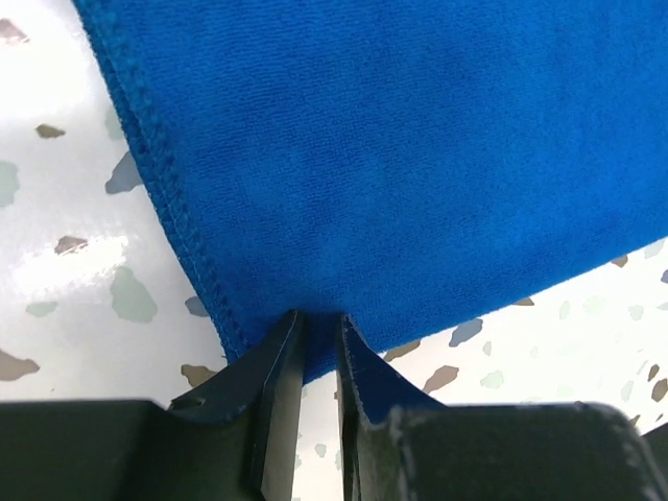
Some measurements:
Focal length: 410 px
Point (434, 97) lies at roughly 137 millimetres from the camera.
Looking through the camera, point (543, 235) is about 171 millimetres away.
From the viewpoint of this photo, point (509, 90) is 145 millimetres away.
From where the picture was taken, point (229, 207) is about 128 millimetres away.
Point (335, 156) sits 133 millimetres from the camera.
In the real scene, point (543, 235) and point (509, 75) are separated by 67 millimetres, point to point.
In camera coordinates, point (509, 75) has a depth of 143 millimetres.
